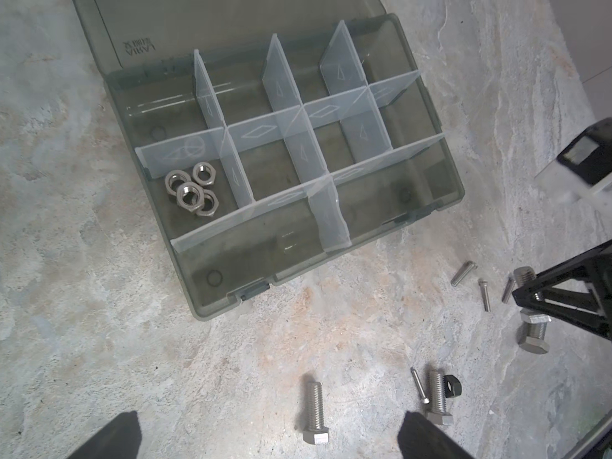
### Pushing a blind up over this picture from the bottom, which disappears first: the silver nut @ column 190, row 191 or the thin pin-like screw @ column 468, row 266?
the thin pin-like screw

### Suppose the thin pin-like screw @ column 468, row 266 was accidentally set down in the silver nut @ column 190, row 191's spot. To return it, should it go left or right in this view?
right

### To put a marker next to the thin pin-like screw @ column 468, row 266 on the side nearest the silver nut @ column 190, row 191, should it go on the left or right of the thin pin-like screw @ column 468, row 266 in the photo?
left

